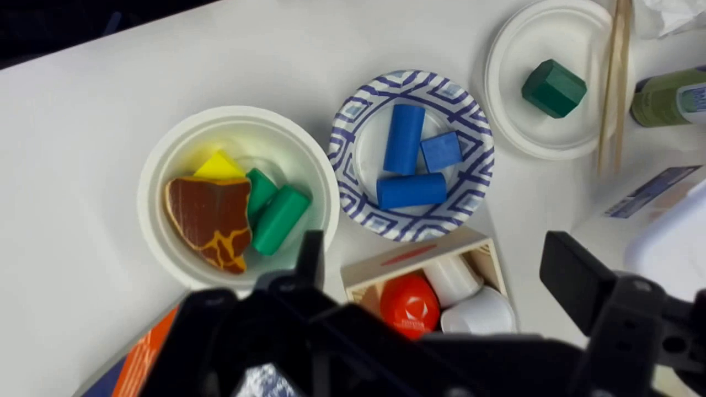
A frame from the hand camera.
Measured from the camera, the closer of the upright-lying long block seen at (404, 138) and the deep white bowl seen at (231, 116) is the deep white bowl.
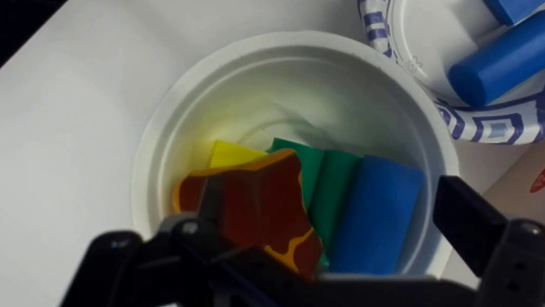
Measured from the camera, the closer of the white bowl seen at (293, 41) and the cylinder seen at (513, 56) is the white bowl.
